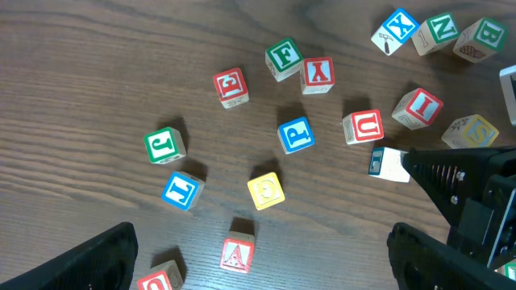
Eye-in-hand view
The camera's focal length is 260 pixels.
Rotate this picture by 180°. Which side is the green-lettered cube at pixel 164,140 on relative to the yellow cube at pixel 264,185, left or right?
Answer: right
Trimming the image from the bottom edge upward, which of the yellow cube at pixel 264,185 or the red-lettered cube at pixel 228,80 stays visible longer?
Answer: the red-lettered cube
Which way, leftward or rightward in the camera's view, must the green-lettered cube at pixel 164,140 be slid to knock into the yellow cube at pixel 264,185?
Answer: rightward
